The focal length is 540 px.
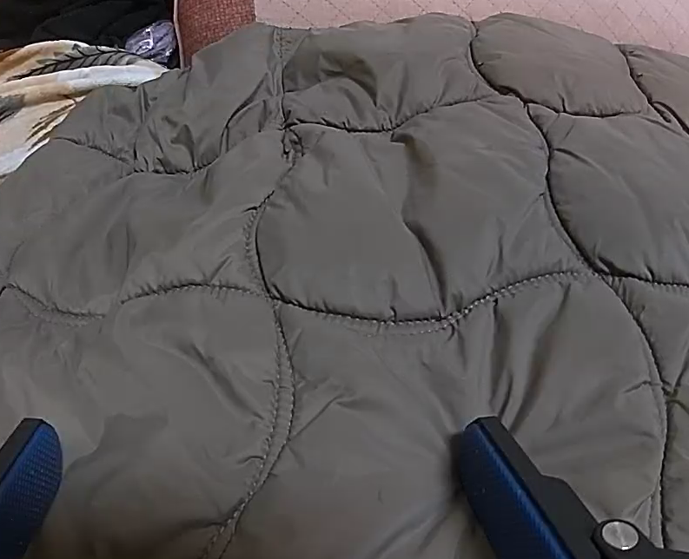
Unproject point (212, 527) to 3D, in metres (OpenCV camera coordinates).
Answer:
(-0.024, 0.048, 0.093)

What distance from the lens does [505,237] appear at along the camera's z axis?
5.55 inches

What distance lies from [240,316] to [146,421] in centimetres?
3.5

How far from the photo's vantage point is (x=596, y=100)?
8.20 inches

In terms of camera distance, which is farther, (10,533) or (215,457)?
(215,457)

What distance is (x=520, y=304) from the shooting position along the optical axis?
12.5 cm

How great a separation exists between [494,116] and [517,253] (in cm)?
7.5

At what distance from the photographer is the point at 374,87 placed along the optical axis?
20.8 centimetres

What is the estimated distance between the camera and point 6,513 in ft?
0.240

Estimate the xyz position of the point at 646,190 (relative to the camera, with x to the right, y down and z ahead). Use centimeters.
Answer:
(10.2, -2.9, 15.6)

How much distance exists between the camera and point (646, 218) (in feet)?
0.482

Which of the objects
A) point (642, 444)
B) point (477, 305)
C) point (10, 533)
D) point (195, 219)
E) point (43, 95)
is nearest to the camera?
point (10, 533)

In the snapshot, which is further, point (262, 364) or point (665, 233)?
point (665, 233)

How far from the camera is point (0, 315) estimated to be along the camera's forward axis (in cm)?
13.4

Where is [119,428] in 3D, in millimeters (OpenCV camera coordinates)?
(-49, 33, 107)

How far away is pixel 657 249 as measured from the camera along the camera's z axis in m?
0.138

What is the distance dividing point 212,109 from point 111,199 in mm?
68

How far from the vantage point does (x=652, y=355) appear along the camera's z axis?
113 millimetres

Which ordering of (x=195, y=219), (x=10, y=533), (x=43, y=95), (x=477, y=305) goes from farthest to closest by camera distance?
(x=43, y=95), (x=195, y=219), (x=477, y=305), (x=10, y=533)

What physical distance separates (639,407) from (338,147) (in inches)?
4.87

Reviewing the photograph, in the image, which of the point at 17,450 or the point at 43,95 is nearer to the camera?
the point at 17,450

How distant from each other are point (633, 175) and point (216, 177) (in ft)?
0.471

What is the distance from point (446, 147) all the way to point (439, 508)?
4.65 inches
